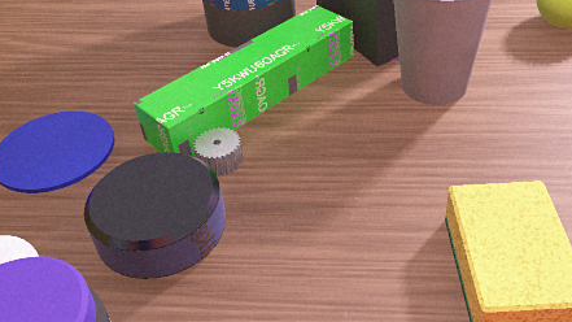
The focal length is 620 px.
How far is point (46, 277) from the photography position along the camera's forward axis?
0.873 feet

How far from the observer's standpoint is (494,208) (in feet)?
1.209

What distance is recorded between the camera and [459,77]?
0.477m

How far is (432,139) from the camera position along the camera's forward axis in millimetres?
466

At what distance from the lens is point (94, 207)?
39.4 cm

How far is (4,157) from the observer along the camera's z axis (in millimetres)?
485

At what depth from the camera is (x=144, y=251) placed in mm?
371

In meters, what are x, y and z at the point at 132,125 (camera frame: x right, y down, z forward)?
(-0.123, -0.030, 0.509)

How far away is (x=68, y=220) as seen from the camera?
0.437 metres
